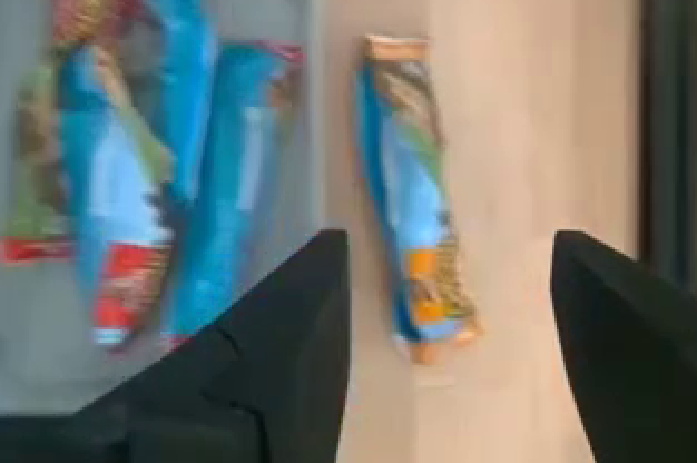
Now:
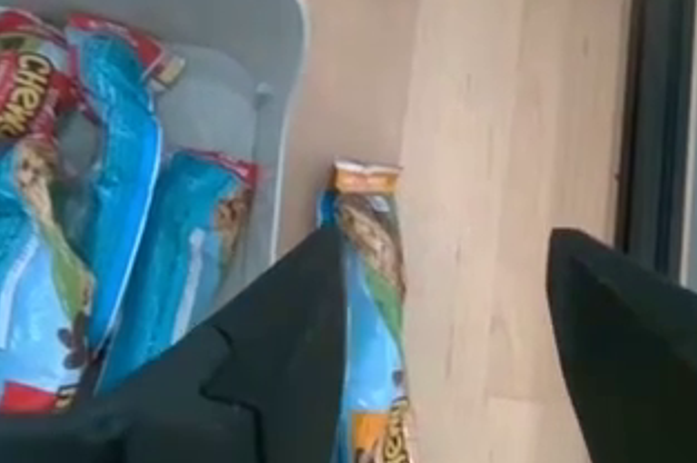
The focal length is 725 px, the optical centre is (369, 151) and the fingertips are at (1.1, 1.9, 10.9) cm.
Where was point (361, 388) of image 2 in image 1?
[410, 230]
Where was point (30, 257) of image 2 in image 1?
[115, 139]
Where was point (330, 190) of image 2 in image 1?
[366, 62]
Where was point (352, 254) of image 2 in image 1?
[390, 117]
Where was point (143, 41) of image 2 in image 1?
out of view
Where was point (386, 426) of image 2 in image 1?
[436, 261]
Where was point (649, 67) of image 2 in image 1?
out of view
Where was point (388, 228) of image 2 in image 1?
[422, 88]
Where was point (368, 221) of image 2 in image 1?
[403, 84]
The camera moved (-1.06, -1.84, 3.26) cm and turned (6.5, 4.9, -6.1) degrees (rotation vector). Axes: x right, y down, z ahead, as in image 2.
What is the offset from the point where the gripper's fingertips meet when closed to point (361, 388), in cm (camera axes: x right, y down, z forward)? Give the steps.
Same point in image 1: (410, 230)
Lens distortion: small
Without the rotation = (410, 230) rotated by (-6.5, -4.9, 6.1) degrees = (335, 315)
Shift in y = 315 - 388 = -73 px
Pixels from centre = 315 - 151 = 164 px
Depth = (focal length × move down - pixels from centre × move ahead) / shift = (725 × (-1.84) - 164 × 3.26) / (-73) = (-1334 - 534.64) / (-73) = -1868.64 / (-73) = 25.6 cm
Right of the camera = (x - centre x) × depth / focal length = (361 - 369) × 25.6 / 725 = -0.3 cm
Down from the camera = (y - centre y) × depth / focal length = (388 - 151) × 25.6 / 725 = 8.4 cm
Offset = (right, down, depth) - fingertips = (-0.3, 8.4, 25.6) - (1.1, 1.9, 10.9) = (-1.4, 6.5, 14.7) cm
Is that point where the fingertips would close? no
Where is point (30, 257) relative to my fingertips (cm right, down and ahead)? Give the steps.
Same point in image 1: (115, 139)
Lens distortion: small
Without the rotation = (115, 139) rotated by (-6.5, -4.9, 6.1) degrees = (41, 191)
Shift in y = 191 - 257 = -66 px
Pixels from centre = 191 - 151 = 40 px
Depth = (focal length × move down - pixels from centre × move ahead) / shift = (725 × (-1.84) - 40 × 3.26) / (-66) = (-1334 - 130.4) / (-66) = -1464.4 / (-66) = 22.2 cm
Right of the camera = (x - centre x) × depth / focal length = (30 - 369) × 22.2 / 725 = -10.4 cm
Down from the camera = (y - centre y) × depth / focal length = (257 - 151) × 22.2 / 725 = 3.2 cm
Offset = (right, down, depth) - fingertips = (-10.4, 3.2, 22.2) - (1.1, 1.9, 10.9) = (-11.5, 1.3, 11.3) cm
Is that point where the fingertips would close? no
